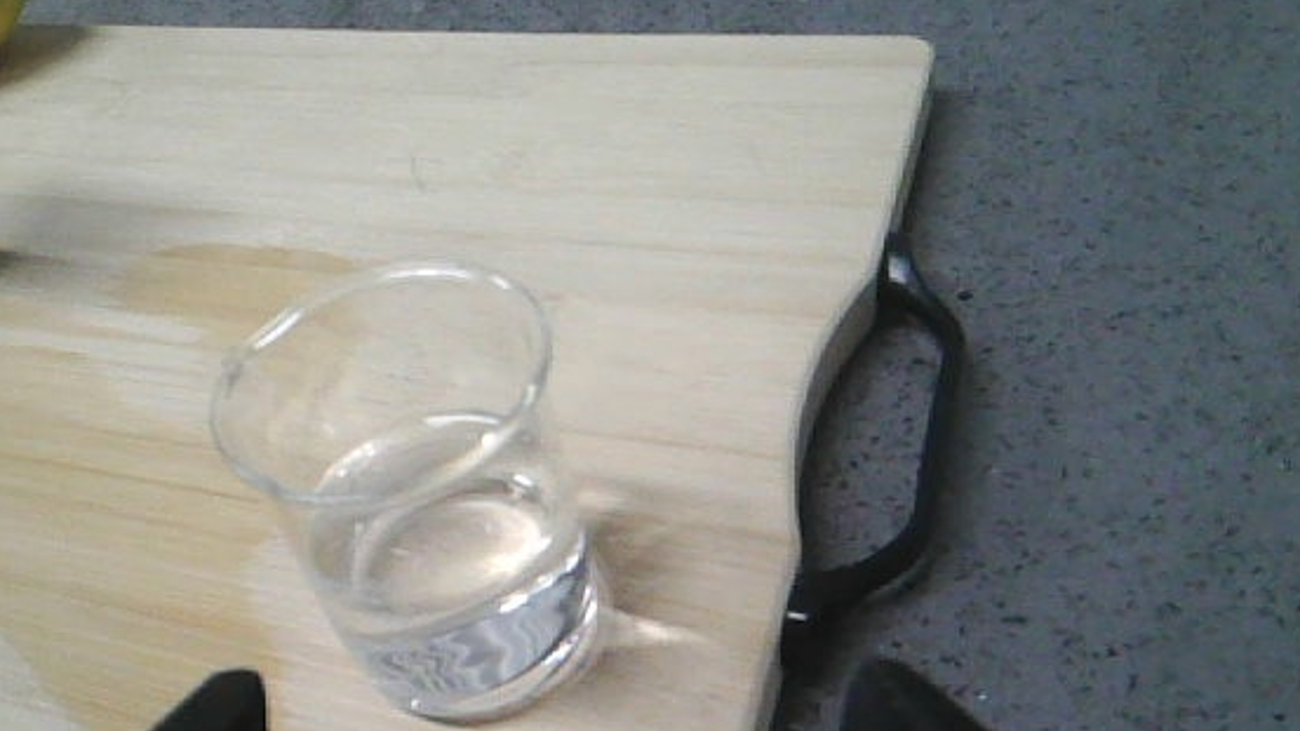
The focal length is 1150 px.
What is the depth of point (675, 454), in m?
0.218
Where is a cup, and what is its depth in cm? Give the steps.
Position in the image: (494, 569)
Edge pixels: (325, 293), (570, 675)
Size in pixels = √((570 − 325)² + (675 − 293)²) = 454 px
True size ≈ 7.3 cm
Distance = focal length × true size ÷ size in pixels = 1150 × 7.3 ÷ 454 = 18.5 cm
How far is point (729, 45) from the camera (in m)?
0.322
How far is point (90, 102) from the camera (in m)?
0.367
